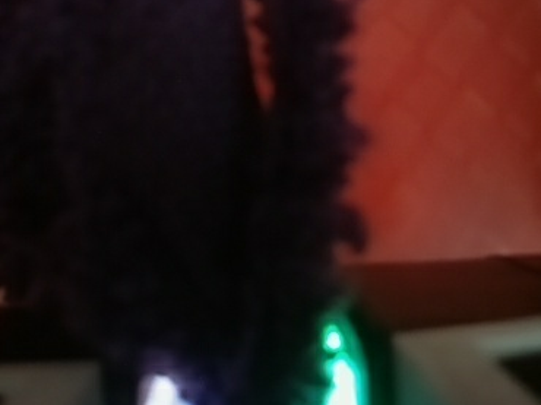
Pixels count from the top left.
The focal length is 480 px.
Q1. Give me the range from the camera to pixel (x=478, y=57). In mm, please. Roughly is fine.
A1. 72

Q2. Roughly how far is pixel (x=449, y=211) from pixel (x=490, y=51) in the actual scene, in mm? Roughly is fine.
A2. 26

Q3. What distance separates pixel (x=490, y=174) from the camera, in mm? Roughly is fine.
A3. 79

